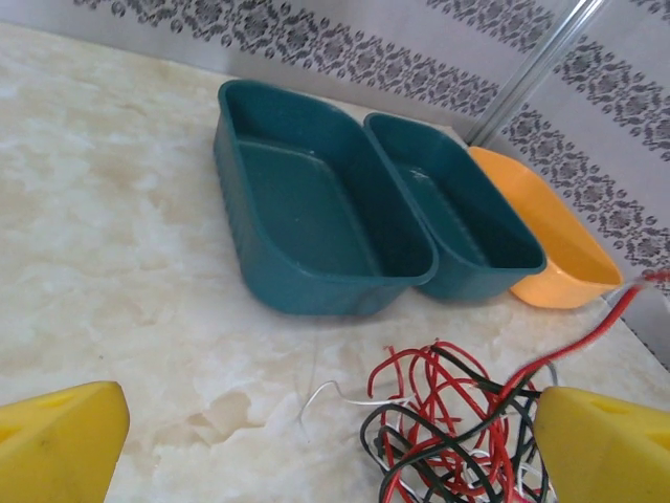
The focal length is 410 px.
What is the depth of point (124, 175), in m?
0.334
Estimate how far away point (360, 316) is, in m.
0.350
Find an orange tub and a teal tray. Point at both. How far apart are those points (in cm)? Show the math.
Orange tub: pixel (578, 282), depth ≈ 43.9 cm
Teal tray: pixel (331, 240), depth ≈ 39.3 cm
Offset across the image ≈ 27.0 cm
Depth offset = 43.9 - 39.3 = 4.6 cm
Straight-line distance = sqrt(offset across the image^2 + depth offset^2) = sqrt(27.0^2 + 4.6^2) = 27.4 cm
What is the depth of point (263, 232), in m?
0.266
